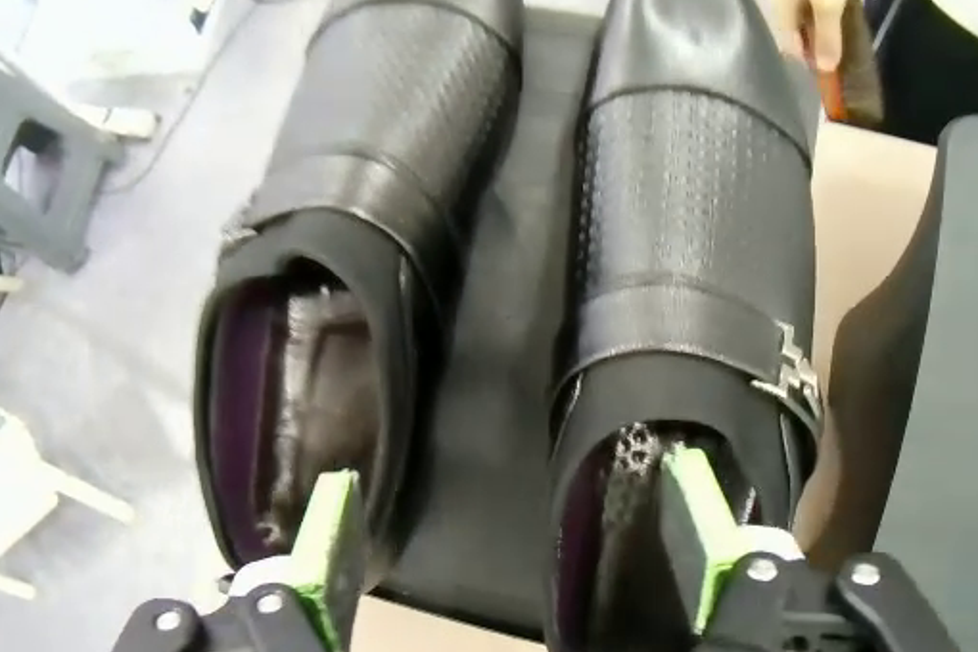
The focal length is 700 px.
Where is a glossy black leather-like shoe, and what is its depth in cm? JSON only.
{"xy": [326, 319], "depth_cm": 25.3}
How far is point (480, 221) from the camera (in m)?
0.269
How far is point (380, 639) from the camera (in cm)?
32.4
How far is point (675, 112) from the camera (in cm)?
21.0
